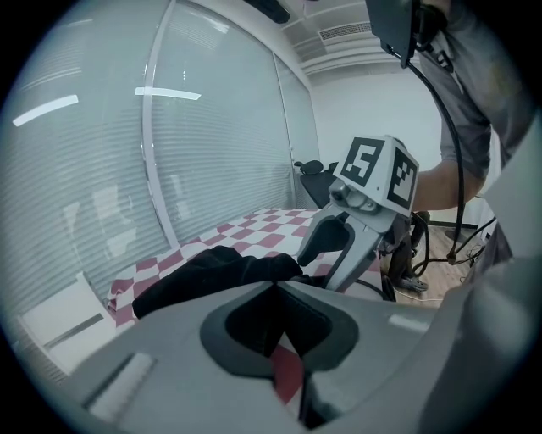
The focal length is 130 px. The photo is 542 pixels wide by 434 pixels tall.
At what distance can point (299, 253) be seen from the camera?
0.200 meters

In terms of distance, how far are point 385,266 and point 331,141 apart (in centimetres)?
184.6

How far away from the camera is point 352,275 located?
0.401 feet

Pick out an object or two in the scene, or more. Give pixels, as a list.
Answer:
- bag (211,272)

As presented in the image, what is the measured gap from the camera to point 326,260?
10.16 inches

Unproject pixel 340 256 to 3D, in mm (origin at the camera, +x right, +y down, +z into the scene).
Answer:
(81, 47, 139)

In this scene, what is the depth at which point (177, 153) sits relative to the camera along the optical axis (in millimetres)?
414

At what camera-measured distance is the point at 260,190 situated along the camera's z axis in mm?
834

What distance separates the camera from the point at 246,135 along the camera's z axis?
2.266 feet

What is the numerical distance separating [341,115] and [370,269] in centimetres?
230.9

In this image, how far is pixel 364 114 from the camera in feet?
4.480

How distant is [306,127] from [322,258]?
1689 millimetres

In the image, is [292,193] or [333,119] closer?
[292,193]

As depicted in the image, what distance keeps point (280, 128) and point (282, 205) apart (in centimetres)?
67.0

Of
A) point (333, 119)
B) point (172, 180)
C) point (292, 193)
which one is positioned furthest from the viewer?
point (333, 119)

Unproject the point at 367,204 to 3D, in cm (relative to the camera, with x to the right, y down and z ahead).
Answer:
(10.4, -1.3, 12.1)

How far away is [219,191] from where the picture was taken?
1.963 feet

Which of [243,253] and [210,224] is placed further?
[210,224]
